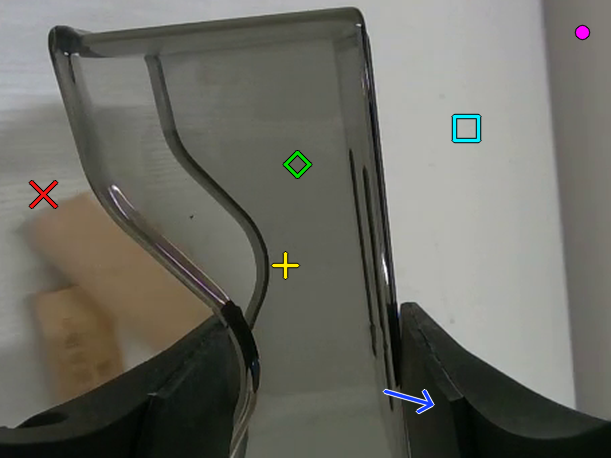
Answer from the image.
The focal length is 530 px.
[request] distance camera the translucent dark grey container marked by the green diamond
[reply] approximately 12.9 cm
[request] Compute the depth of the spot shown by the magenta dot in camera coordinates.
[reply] approximately 49.0 cm
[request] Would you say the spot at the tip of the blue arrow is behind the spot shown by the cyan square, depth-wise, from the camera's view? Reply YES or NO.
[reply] NO
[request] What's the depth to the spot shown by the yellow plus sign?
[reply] approximately 13.5 cm
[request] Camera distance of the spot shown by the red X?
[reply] approximately 21.1 cm
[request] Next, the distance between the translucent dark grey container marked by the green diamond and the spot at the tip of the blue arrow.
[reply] approximately 6.5 cm
